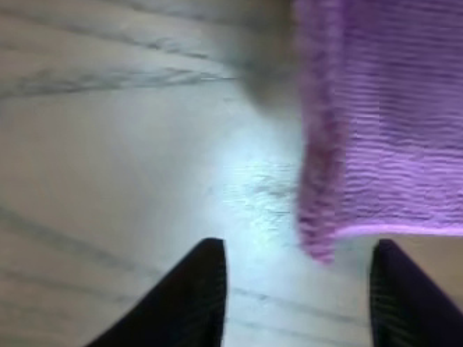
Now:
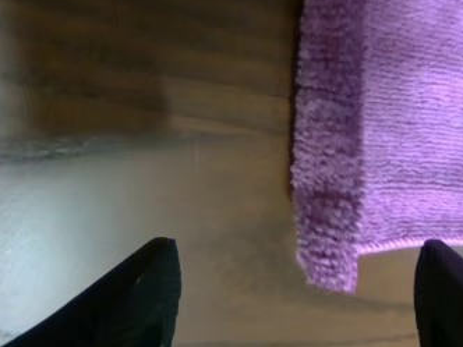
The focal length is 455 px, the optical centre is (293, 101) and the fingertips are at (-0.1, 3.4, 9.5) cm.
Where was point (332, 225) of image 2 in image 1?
[312, 184]
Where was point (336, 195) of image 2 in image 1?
[315, 151]
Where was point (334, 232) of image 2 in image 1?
[313, 193]
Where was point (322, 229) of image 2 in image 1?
[306, 188]
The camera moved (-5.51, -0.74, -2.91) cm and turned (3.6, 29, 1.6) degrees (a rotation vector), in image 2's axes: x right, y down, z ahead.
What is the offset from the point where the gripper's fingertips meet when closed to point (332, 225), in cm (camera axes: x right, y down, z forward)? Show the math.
Same point in image 1: (312, 184)
Lens distortion: small
Corrected for the turn = (312, 184) rotated by (-3.6, -29, -1.6) degrees = (67, 229)
Disparity in x = 67 − 332 = -265 px
Pixels from centre = 67 − 293 = -226 px
Depth = (focal length × move right − pixels from centre × move ahead) / disparity = (455 × (-5.51) − (-226) × (-2.91)) / (-265) = (-2507.05 − 657.66) / (-265) = -3164.71 / (-265) = 11.9 cm
Right of the camera = (x − centre x) × depth / focal length = (332 − 293) × 11.9 / 455 = 1.0 cm
Down from the camera = (y − centre y) × depth / focal length = (225 − 101) × 11.9 / 455 = 3.2 cm
From the fingertips = (right, down, depth) − fingertips = (1.0, 3.2, 11.9) − (-0.1, 3.4, 9.5) = (1.1, -0.2, 2.4) cm
Between the fingers? no
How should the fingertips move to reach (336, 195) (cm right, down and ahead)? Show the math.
Same point in image 1: (315, 151)
Lens distortion: small
Corrected for the turn = (315, 151) rotated by (-3.6, -29, -1.6) degrees = (70, 191)
Disparity in x = 70 − 336 = -266 px
Pixels from centre = 70 − 293 = -223 px
Depth = (focal length × move right − pixels from centre × move ahead) / disparity = (455 × (-5.51) − (-223) × (-2.91)) / (-266) = (-2507.05 − 648.93) / (-266) = -3155.98 / (-266) = 11.9 cm
Right of the camera = (x − centre x) × depth / focal length = (336 − 293) × 11.9 / 455 = 1.1 cm
Down from the camera = (y − centre y) × depth / focal length = (195 − 101) × 11.9 / 455 = 2.5 cm
From the fingertips = (right, down, depth) − fingertips = (1.1, 2.5, 11.9) − (-0.1, 3.4, 9.5) = (1.2, -0.9, 2.4) cm
Between the fingers? no
